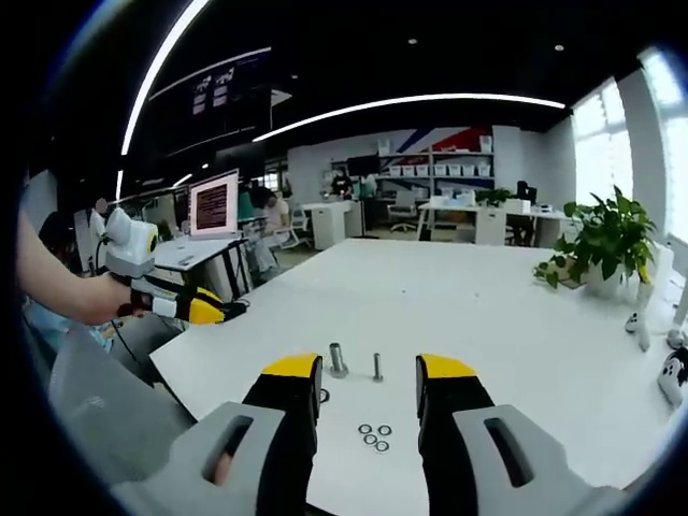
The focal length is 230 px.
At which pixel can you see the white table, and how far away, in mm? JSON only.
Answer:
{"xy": [505, 323], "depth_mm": 452}

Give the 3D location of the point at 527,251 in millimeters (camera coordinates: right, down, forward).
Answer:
(844, -27, 951)

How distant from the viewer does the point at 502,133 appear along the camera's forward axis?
429.9 cm

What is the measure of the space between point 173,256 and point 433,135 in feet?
20.012

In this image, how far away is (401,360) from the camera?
39.4 centimetres

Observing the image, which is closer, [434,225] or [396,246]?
[396,246]

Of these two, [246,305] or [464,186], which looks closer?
[246,305]

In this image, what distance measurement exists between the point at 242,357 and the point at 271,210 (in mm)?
2598

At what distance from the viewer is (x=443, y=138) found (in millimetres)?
5078

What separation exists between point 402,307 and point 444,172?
17.982 ft

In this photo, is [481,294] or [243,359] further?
[481,294]

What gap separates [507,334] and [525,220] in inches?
151.19

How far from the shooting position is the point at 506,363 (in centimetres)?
33.1

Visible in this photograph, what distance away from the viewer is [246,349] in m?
0.425

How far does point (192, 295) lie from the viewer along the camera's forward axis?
24.6 cm

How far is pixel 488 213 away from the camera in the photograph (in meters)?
2.732

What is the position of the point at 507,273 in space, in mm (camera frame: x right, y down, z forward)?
(535, 65, 719)

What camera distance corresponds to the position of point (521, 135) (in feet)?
13.381

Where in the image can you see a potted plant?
(604,245)
